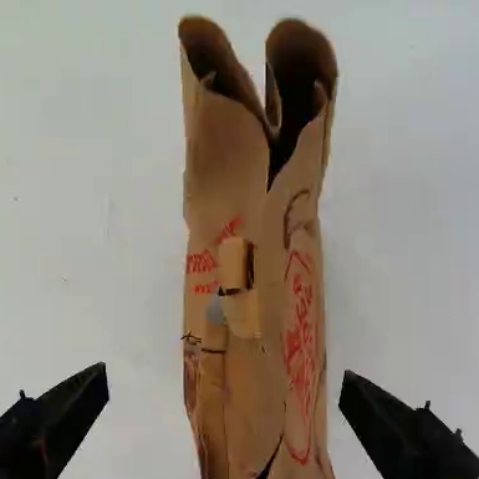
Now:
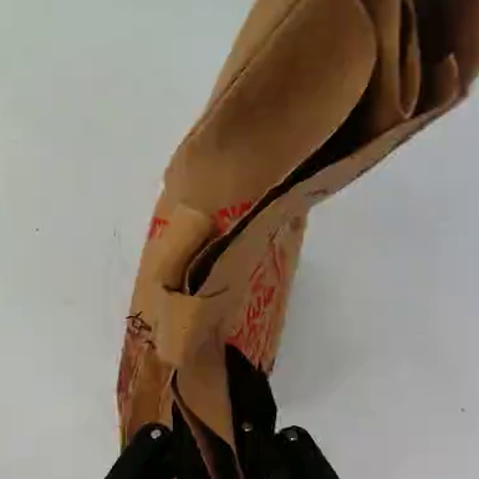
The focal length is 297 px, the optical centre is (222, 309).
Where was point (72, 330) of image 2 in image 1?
[65, 306]
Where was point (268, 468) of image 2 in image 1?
on the gripper
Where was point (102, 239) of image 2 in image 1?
[96, 204]
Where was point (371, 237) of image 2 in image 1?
[401, 205]
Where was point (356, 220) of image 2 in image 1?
[385, 186]
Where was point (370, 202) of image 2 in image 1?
[402, 164]
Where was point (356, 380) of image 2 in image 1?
[375, 365]
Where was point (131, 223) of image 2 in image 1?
[128, 186]
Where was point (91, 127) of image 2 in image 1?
[80, 71]
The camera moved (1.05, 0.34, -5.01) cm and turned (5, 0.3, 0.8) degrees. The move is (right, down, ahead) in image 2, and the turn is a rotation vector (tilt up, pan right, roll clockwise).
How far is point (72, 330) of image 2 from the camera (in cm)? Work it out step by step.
Same point in image 1: (65, 306)
Lens distortion: small
With the camera's turn undone = (65, 306) rotated by (-5, -0.3, -0.8) degrees = (63, 334)
Shift in x = 63 - 72 = -9 px, too small to triangulate
Depth by eye ≈ 51.0 cm
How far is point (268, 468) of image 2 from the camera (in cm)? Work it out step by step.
Same point in image 1: it moves with the camera, so can't triangulate
Depth by eye ≈ 11.5 cm
